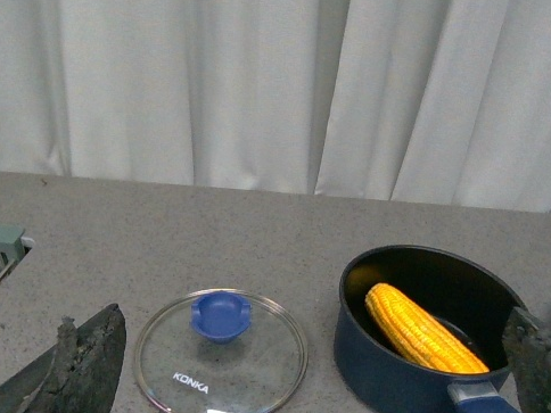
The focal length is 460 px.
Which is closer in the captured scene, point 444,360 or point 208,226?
point 444,360

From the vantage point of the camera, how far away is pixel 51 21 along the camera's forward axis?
0.64m

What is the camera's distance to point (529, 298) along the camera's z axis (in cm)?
55.3

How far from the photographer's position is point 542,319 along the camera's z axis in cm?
52.0

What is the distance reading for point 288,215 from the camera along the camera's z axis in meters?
0.68

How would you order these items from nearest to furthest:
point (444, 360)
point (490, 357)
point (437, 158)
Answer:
point (444, 360) → point (490, 357) → point (437, 158)

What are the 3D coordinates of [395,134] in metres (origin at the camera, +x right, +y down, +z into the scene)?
(0.181, -0.107, 0.698)

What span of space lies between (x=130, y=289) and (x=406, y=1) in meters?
0.50

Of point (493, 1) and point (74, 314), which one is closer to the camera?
point (74, 314)

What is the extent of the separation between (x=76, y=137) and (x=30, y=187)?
4.22 inches

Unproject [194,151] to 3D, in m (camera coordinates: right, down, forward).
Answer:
(-0.129, -0.085, 0.725)

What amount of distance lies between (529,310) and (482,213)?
228 millimetres

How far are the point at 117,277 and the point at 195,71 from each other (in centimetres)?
31.4

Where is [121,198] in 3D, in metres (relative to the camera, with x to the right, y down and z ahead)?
(-0.235, -0.012, 0.690)

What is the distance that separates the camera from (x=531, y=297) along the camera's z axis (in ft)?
1.81

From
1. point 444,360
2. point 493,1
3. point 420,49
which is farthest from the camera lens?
point 420,49

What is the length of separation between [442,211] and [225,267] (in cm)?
37.3

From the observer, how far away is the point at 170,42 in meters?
0.63

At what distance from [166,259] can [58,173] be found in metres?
0.31

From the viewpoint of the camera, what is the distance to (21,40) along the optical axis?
643 mm

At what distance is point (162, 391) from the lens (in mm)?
393

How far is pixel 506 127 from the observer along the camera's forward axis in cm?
67.8
